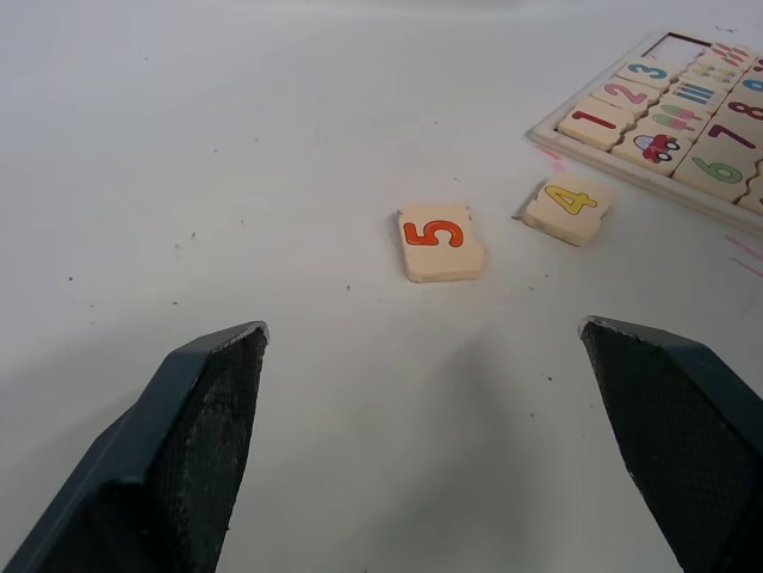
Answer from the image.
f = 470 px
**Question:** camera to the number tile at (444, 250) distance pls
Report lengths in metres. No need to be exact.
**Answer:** Somewhere near 0.17 metres.

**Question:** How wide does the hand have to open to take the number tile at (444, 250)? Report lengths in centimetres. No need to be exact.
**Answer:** Maybe 3 centimetres.

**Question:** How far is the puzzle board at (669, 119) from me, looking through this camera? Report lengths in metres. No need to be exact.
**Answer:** Its depth is about 0.23 metres.

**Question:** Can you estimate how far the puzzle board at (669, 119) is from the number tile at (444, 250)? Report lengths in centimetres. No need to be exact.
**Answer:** Roughly 16 centimetres.

